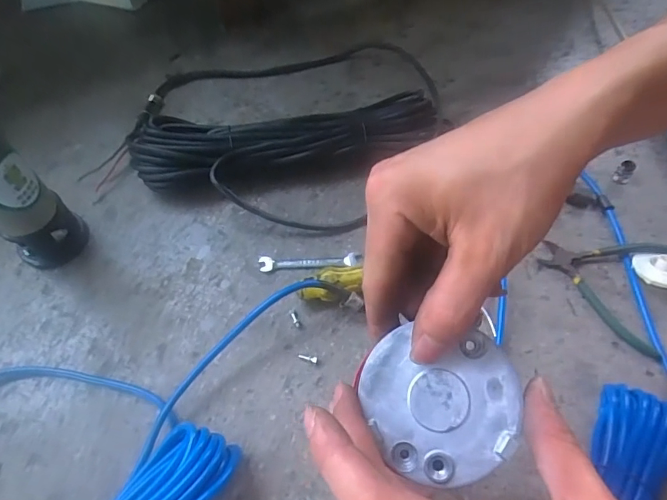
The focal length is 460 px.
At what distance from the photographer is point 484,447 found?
21.0 centimetres

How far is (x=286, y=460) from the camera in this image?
0.418m

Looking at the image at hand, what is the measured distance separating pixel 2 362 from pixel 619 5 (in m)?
1.045

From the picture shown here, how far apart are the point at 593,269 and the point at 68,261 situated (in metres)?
0.589

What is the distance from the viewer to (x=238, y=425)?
0.432 metres

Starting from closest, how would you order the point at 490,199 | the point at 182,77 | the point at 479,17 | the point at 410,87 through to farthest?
the point at 490,199, the point at 410,87, the point at 182,77, the point at 479,17

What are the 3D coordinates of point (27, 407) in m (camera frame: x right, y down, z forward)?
(-0.295, 0.152, 0.447)

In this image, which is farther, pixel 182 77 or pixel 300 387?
pixel 182 77

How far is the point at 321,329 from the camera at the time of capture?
0.482 metres

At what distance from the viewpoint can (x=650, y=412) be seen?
15.60 inches

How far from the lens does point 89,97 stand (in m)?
0.676

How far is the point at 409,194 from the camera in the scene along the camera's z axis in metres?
0.200

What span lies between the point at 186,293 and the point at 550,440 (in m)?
0.400

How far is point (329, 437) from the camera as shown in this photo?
17.1 cm

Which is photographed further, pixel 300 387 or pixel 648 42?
pixel 300 387

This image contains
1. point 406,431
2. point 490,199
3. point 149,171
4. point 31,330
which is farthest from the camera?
point 149,171

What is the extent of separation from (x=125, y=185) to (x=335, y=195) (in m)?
0.268

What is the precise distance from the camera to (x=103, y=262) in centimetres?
52.9

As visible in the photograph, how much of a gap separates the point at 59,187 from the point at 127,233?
119 mm

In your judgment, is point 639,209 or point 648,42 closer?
point 648,42

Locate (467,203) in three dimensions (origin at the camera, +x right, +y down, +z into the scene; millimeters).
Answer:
(56, -20, 195)

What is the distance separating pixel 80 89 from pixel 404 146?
1.600 feet

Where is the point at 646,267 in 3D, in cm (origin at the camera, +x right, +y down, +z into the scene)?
(33.2, 1.8, 49.2)
